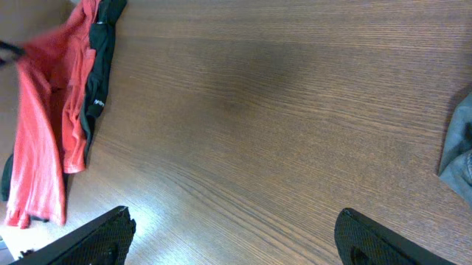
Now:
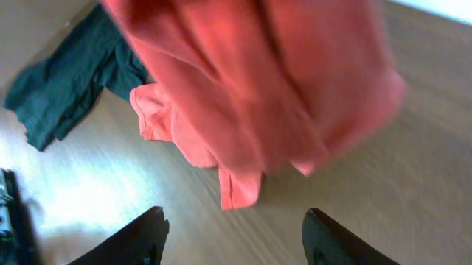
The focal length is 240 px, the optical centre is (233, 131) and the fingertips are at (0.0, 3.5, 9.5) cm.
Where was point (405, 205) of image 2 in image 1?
[326, 119]
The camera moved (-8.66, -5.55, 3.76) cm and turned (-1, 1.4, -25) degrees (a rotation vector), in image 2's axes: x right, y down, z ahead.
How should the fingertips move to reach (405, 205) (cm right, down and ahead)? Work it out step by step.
Same point in image 1: (326, 119)
Lens distortion: small
Corrected for the turn = (326, 119) rotated by (1, -1.4, 25) degrees = (317, 154)
Shift in x = 317 - 405 = -88 px
Pixels from centre = 317 - 233 = 84 px
Depth = (focal length * move right - pixels from centre * move ahead) / shift = (240 * (-8.66) - 84 * 3.76) / (-88) = (-2078.4 - 315.84) / (-88) = -2394.24 / (-88) = 27.2 cm
Right of the camera: about 19.7 cm
Down from the camera: about 8.4 cm
Offset = (right, down, depth) - fingertips = (19.7, 8.4, 27.2) - (0.0, 3.5, 9.5) = (19.7, 4.9, 17.7) cm
Between the fingers? no
